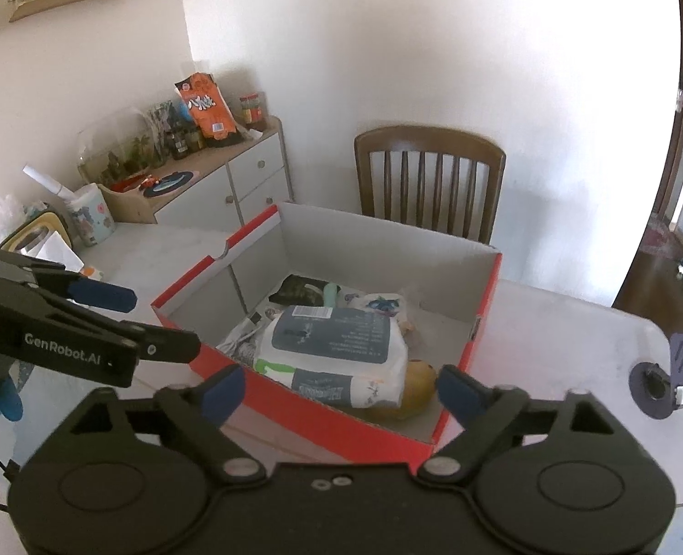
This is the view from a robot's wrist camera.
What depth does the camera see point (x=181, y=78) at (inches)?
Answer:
Approx. 39.2 inches
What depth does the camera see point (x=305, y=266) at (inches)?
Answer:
Approx. 18.2 inches
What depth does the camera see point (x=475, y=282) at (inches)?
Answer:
Approx. 13.2 inches
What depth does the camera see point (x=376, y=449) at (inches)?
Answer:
Approx. 8.3 inches
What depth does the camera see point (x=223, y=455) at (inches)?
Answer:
Approx. 2.3 inches
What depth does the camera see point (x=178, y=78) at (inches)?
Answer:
Approx. 38.6 inches
